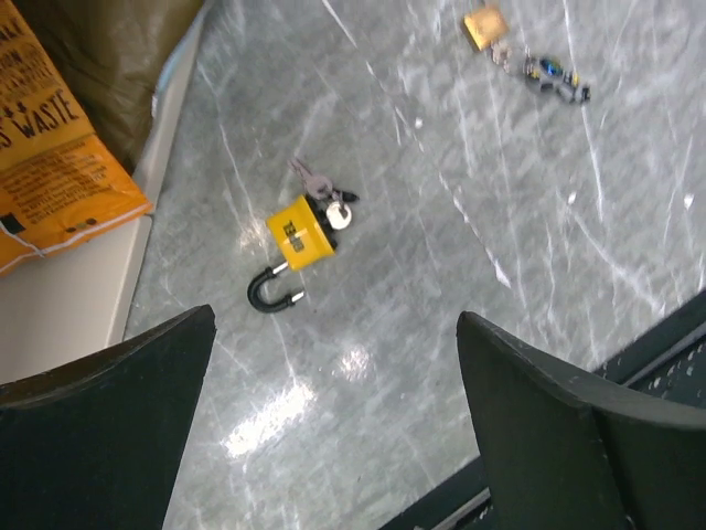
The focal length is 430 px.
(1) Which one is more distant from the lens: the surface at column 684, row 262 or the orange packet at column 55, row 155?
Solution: The surface at column 684, row 262.
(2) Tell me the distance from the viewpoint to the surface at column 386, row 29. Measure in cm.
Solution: 33.5 centimetres.
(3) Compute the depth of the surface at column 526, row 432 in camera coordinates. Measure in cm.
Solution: 9.0 centimetres.
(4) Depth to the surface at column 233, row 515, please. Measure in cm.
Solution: 34.0 centimetres.
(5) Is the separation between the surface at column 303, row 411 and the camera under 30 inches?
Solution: Yes.
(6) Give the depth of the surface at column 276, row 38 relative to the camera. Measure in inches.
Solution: 12.9 inches.
